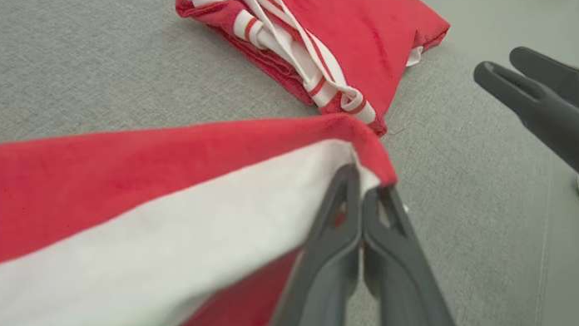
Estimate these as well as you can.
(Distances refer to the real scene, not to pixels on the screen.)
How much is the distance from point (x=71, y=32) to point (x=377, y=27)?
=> ~19 cm
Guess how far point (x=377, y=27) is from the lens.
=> ~28 cm
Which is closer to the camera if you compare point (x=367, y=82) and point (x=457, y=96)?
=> point (x=367, y=82)
